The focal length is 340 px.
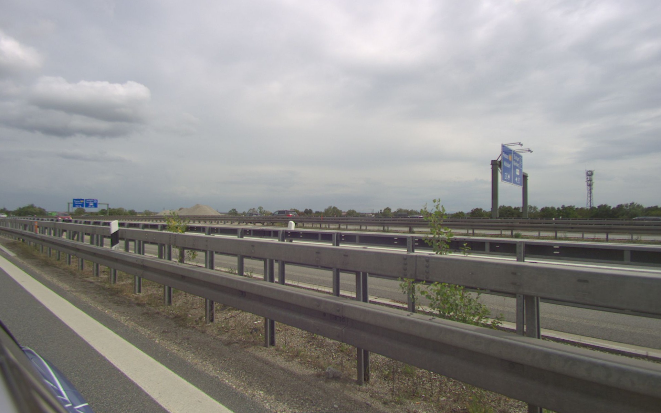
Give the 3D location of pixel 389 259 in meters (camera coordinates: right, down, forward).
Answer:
(1.91, 1.55, 10.17)

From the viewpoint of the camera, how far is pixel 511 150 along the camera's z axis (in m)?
41.2

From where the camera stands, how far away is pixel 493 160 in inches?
1464

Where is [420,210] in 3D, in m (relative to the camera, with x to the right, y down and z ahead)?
(1.08, 0.06, 3.90)

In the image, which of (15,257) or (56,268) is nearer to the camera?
(56,268)

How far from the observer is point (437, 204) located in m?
3.94

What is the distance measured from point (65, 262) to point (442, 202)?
10.4 meters

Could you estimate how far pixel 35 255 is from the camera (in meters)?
11.3

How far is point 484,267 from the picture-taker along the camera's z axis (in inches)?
342

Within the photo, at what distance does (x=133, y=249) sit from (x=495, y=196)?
1381 inches

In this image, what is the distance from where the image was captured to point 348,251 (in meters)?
12.1

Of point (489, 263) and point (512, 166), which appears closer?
point (489, 263)

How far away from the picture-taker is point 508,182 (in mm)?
39878

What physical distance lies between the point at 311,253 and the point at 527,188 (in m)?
46.4

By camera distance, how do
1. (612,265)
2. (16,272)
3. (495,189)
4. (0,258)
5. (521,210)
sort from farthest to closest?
(521,210)
(495,189)
(0,258)
(16,272)
(612,265)

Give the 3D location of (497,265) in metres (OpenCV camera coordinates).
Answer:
(4.50, 1.54, 9.00)

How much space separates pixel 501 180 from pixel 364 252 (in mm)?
31899

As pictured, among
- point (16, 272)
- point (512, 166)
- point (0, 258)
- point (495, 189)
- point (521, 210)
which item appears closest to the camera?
point (16, 272)

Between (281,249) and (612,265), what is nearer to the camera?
(612,265)

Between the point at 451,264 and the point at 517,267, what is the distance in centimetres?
154

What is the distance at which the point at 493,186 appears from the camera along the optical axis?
122 ft

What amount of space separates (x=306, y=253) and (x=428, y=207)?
7.80 metres

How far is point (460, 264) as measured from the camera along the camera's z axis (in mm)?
9060
